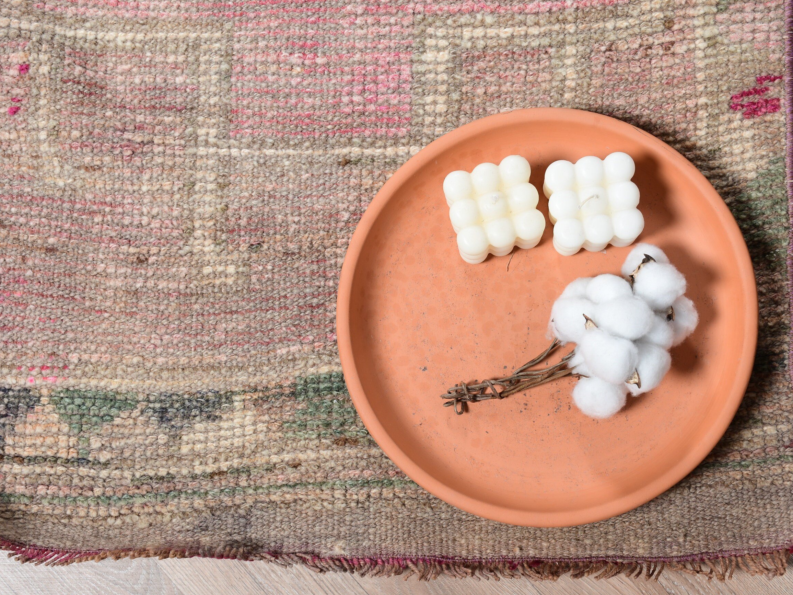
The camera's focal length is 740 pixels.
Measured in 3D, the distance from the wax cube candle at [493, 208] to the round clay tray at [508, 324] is 7.3cm.
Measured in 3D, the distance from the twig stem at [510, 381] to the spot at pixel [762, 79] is 25.6cm.
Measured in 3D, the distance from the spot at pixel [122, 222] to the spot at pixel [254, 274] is 9.7cm.
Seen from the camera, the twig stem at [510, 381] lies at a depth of 44.2cm.
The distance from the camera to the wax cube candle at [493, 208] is 42.7cm.
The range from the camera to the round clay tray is 45.5cm.
